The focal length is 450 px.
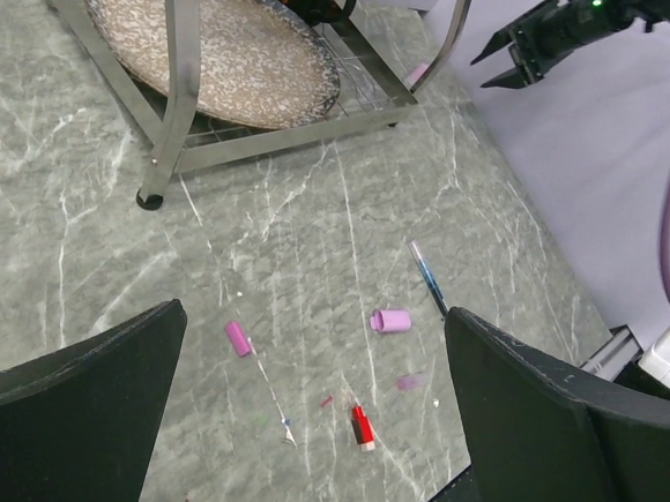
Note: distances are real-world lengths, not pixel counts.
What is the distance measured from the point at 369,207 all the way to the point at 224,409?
305mm

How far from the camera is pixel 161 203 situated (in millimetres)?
422

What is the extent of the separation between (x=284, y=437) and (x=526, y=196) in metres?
0.61

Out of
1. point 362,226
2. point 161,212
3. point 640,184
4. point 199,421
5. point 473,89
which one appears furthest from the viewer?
point 473,89

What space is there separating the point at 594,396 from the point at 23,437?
9.5cm

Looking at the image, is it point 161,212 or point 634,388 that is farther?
point 634,388

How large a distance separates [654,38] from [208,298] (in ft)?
2.38

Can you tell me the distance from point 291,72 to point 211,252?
24.5 cm

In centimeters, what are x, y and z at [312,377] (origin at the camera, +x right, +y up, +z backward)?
(-2.1, -12.1, -42.8)

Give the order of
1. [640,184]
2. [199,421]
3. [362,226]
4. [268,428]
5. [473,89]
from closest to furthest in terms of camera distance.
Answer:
1. [199,421]
2. [268,428]
3. [362,226]
4. [640,184]
5. [473,89]

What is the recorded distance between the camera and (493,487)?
0.338 ft

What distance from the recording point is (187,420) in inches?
13.95

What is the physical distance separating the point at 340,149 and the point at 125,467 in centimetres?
52.2

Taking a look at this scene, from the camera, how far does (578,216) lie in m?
0.80

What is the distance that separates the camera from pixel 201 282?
1.353 feet

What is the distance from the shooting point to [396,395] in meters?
0.47

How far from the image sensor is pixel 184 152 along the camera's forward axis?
1.237 ft

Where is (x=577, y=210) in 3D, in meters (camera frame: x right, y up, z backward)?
(0.426, 0.071, -0.795)

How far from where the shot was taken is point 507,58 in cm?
82.1

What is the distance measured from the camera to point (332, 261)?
502 millimetres

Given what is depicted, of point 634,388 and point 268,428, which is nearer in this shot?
point 268,428

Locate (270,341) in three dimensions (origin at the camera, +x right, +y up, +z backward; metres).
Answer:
(-0.060, -0.084, -0.422)

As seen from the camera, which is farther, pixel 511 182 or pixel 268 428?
pixel 511 182
